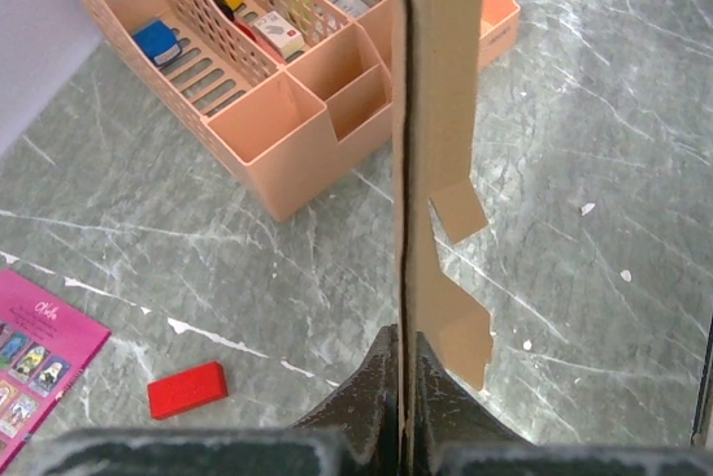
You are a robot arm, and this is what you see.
(1) Grasp planning: width of the small red block @ (196, 386)? Reply in plain English.
Solution: Measured across, the small red block @ (196, 386) comes to 30 mm.
(2) Looking at this picture, how long is the small red block @ (196, 386)? Reply in plain English.
Solution: Measured along its longest side, the small red block @ (196, 386) is about 60 mm.
